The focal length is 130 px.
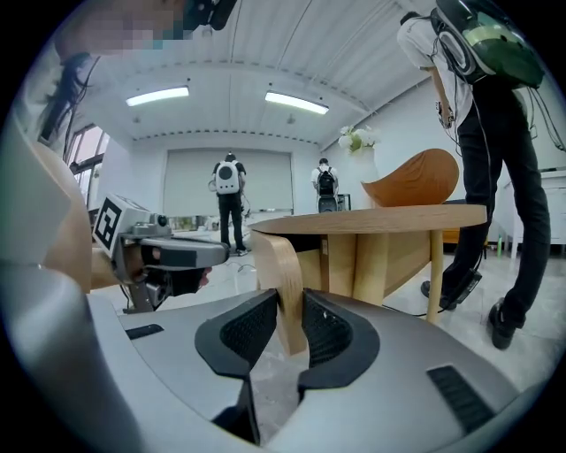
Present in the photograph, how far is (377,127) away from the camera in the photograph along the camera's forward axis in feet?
6.791

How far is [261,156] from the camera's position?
3421mm

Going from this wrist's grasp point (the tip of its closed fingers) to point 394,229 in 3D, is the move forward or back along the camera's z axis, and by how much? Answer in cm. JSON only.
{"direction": "back", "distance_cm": 3.6}

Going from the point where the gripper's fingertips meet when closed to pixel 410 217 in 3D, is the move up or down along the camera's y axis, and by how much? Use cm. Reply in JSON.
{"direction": "up", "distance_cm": 5.8}

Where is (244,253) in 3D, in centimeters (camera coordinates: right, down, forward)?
(-69.3, 43.6, 199.6)

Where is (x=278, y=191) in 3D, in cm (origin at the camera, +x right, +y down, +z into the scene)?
(-30.3, -93.5, 361.0)

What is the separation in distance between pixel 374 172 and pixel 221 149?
12.636 feet

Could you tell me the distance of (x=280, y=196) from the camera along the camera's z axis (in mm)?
3639

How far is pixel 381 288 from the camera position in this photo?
0.119 m

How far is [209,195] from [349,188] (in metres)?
3.506

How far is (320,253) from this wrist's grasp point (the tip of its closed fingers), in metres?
0.057

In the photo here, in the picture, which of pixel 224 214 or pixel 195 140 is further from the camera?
pixel 195 140

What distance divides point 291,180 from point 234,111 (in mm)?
2241

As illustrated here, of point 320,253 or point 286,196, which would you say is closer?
point 320,253

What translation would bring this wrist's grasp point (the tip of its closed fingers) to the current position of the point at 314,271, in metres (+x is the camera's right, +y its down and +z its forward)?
(0.035, -0.002, 0.036)

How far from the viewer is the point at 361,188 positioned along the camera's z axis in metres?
0.392

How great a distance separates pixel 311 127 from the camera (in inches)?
116.21

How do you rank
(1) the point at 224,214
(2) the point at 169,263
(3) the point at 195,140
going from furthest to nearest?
(3) the point at 195,140, (1) the point at 224,214, (2) the point at 169,263

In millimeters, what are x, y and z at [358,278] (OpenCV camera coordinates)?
(76, 58, 132)

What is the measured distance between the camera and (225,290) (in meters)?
0.854

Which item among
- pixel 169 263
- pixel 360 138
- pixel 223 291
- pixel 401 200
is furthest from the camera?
pixel 223 291

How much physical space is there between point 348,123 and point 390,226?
147.87 inches

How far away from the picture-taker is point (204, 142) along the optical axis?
9.103ft

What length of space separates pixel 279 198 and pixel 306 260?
3586mm

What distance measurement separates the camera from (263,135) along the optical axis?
3.236 m

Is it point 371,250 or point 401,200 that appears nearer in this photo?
point 371,250

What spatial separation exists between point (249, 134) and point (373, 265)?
4.050m
